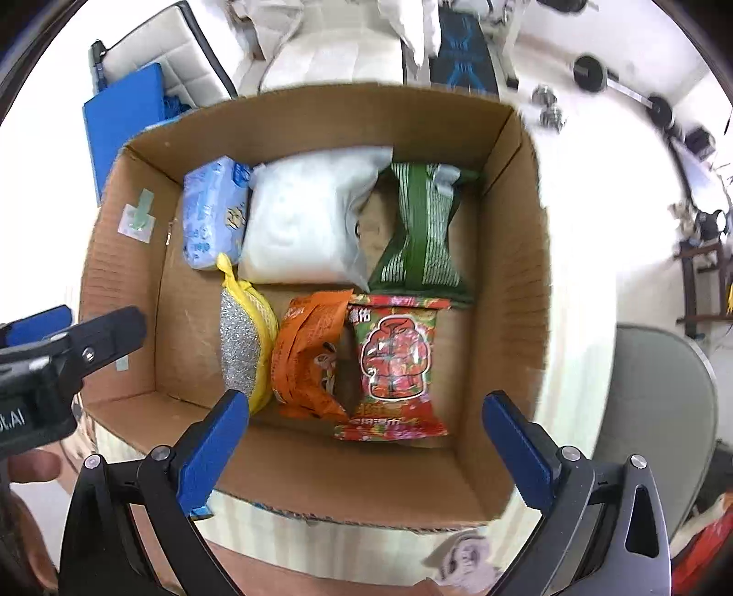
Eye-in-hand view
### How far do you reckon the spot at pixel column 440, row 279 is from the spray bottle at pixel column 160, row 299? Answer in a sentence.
I can't answer that: there isn't a spray bottle in the photo.

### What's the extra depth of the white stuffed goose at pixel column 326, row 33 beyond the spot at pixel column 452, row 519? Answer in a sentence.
I don't see any white stuffed goose in this image.

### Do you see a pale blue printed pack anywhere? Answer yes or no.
Yes.

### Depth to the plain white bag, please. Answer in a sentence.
In camera coordinates, the plain white bag has a depth of 177 mm.

